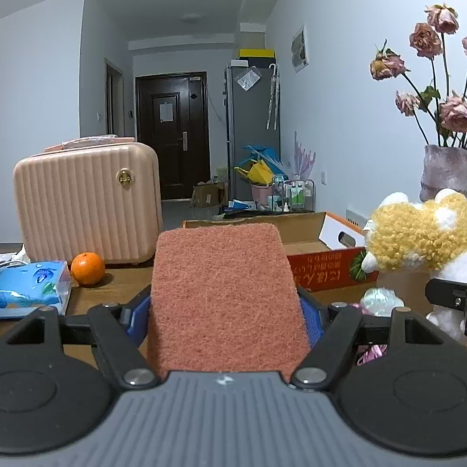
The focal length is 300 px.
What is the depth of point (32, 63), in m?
2.140
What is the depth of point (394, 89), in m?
1.006
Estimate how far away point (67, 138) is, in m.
2.396
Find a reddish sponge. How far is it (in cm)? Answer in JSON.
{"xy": [226, 309], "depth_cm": 12.0}
